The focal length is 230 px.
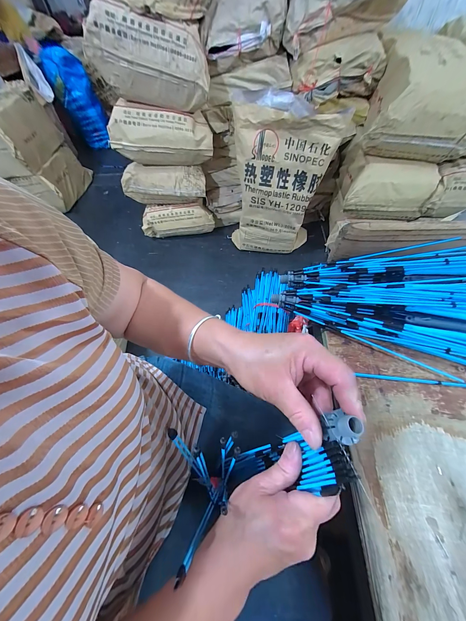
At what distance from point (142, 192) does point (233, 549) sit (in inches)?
68.39

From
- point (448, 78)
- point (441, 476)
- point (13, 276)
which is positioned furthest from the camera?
point (448, 78)

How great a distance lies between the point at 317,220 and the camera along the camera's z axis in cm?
171.2

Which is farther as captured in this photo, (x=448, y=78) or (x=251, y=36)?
(x=251, y=36)

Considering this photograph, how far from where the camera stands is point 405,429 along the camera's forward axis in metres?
0.24

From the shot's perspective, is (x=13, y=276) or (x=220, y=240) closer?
(x=13, y=276)

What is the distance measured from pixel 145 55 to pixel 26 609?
1579 mm

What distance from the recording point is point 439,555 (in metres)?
0.19

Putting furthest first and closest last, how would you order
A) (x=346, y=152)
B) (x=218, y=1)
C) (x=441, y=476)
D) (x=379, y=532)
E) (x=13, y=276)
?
1. (x=346, y=152)
2. (x=218, y=1)
3. (x=441, y=476)
4. (x=379, y=532)
5. (x=13, y=276)

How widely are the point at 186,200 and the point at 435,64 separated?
1.29m

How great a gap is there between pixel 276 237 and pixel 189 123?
755 millimetres

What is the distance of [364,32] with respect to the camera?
3.281 ft

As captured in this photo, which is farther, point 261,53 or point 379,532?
point 261,53

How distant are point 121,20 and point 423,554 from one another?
175.1cm

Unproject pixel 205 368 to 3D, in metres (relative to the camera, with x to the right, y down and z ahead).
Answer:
(-0.056, 0.119, 0.474)

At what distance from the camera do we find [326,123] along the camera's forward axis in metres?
0.92

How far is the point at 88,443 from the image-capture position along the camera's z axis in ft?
0.51

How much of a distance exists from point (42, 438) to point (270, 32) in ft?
5.03

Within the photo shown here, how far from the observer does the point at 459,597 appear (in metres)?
0.18

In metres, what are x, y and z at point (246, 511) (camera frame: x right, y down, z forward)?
(0.010, 0.160, 0.184)

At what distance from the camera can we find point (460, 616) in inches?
6.87

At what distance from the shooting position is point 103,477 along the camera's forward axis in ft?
0.52

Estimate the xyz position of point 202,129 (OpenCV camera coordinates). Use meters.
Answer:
(-0.166, -0.973, 1.243)
